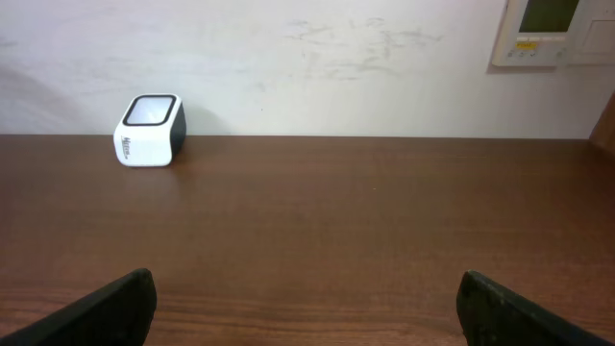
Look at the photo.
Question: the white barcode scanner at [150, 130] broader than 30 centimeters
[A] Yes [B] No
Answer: [B] No

